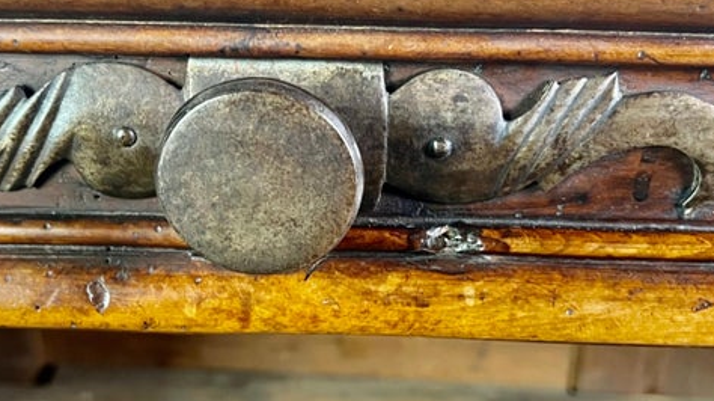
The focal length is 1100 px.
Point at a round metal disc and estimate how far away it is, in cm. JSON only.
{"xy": [259, 177], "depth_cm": 20.8}
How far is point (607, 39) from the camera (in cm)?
21.9
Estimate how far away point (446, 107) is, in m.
0.22
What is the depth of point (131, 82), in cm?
22.6
